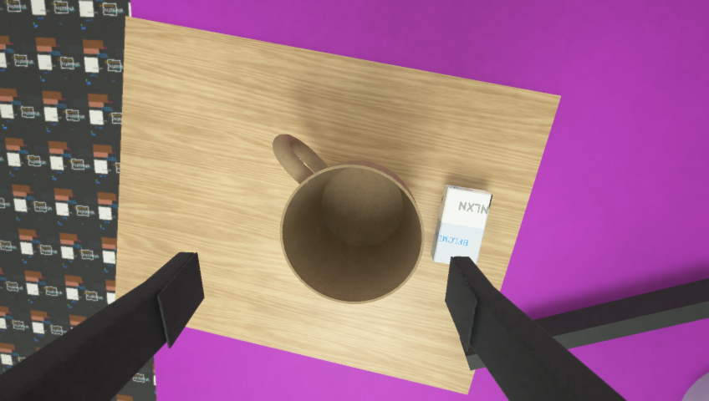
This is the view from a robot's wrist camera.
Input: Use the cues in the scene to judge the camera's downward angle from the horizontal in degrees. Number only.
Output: 77
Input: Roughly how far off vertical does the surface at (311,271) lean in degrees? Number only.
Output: 1
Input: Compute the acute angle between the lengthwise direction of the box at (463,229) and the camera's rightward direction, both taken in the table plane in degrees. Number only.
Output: 82
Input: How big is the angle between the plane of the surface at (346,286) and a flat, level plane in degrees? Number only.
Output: 89
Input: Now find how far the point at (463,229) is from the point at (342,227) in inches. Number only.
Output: 3.4
